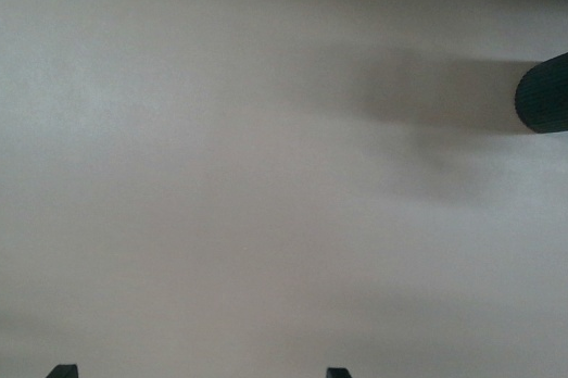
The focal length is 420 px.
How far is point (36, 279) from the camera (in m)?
0.61
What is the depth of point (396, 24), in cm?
55.4
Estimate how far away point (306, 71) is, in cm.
56.5
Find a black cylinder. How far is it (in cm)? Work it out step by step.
Position in the image: (548, 90)
Edge pixels: (546, 61), (546, 131)
Apparent size = 131 - 61 = 70 px
Real size: about 8.6 cm
Depth = focal length * real size / apparent size = 420 * 8.6 / 70 = 51.6 cm
